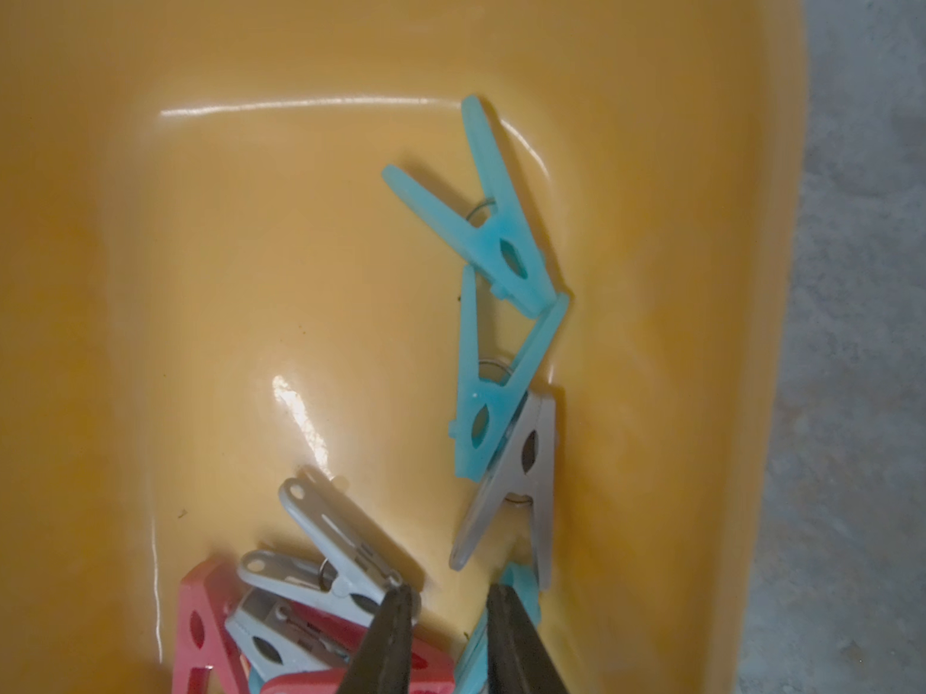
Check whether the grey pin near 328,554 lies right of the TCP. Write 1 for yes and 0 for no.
0
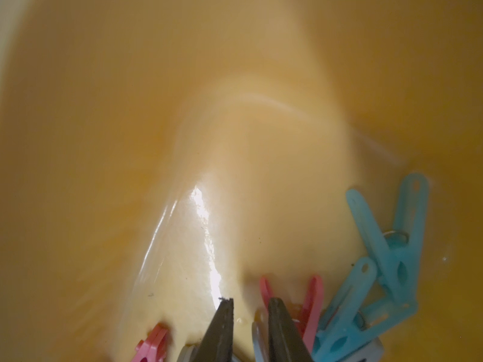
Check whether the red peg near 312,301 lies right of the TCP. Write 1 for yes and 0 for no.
1
